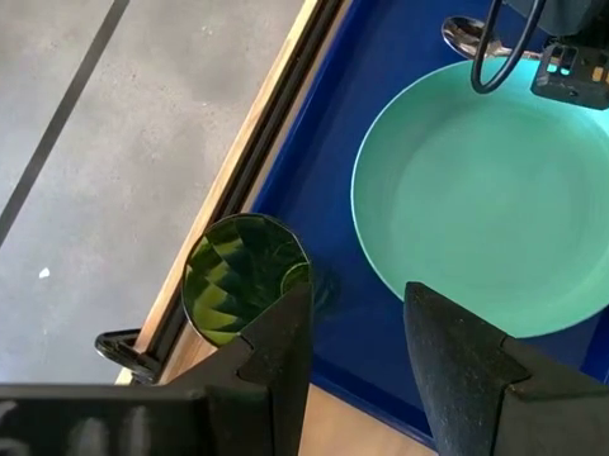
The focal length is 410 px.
Who's farther from the camera here, the olive-green cup or the spot at pixel x=350, y=55? Don't guess: give None if it isn't shown. spot at pixel x=350, y=55
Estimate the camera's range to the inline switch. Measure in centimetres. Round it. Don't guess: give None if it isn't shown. None
